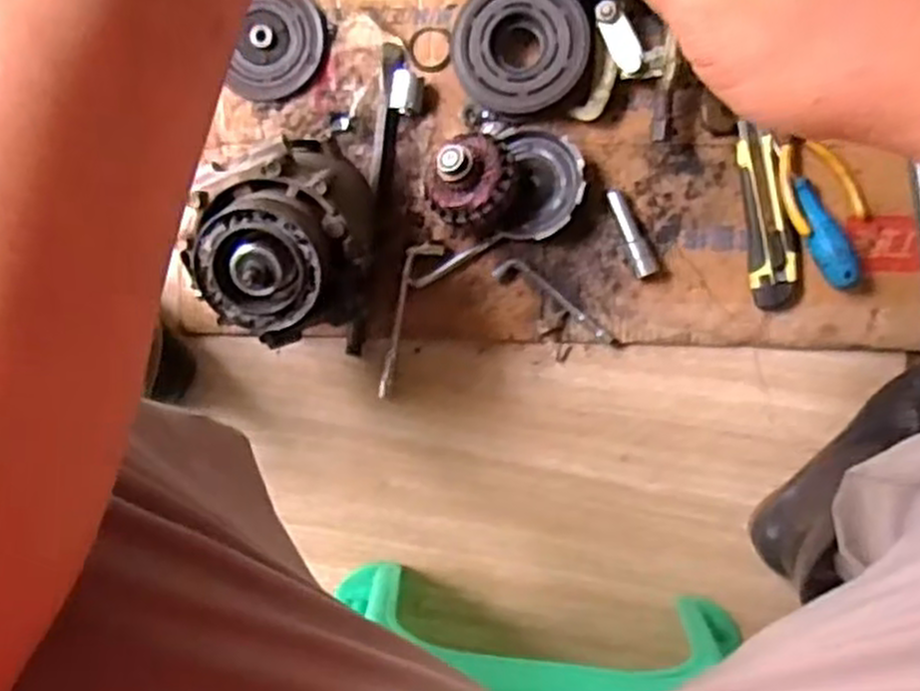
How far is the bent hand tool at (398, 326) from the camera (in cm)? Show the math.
Opposite edges: (436, 242), (378, 396)
Physical span across the view ≈ 14.4 cm
Span in pixels = √((436 − 378)² + (396 − 242)²) = 165 px
Focal length ≈ 800 px
Distance = focal length × physical span / span in pixels = 800 × 14.4 / 165 = 69.8 cm
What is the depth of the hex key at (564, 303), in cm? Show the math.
Opposite edges: (494, 268), (621, 344)
Physical span across the view ≈ 12.8 cm
Span in pixels = √((621 − 494)² + (344 − 268)²) = 148 px
Distance = focal length × physical span / span in pixels = 800 × 12.8 / 148 = 69.2 cm
